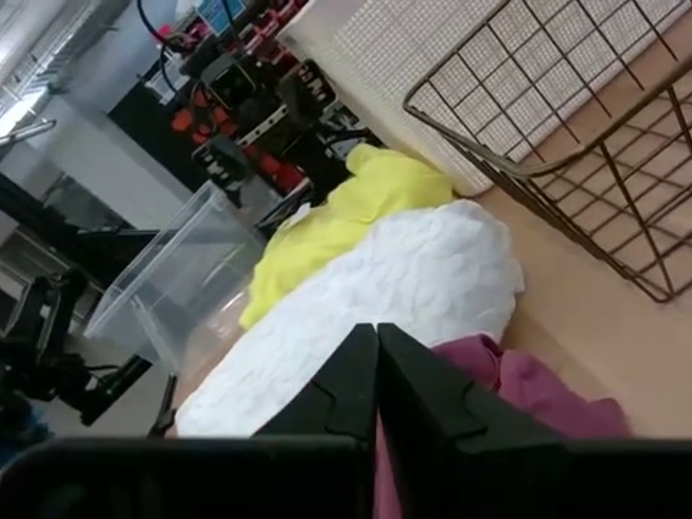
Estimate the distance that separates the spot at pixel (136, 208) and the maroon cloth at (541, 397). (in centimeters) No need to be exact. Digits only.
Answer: 544
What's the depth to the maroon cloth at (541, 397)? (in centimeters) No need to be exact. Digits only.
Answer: 19
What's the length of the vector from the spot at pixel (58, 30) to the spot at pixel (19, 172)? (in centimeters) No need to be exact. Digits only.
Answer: 156
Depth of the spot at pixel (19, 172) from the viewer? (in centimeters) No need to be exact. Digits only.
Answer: 480
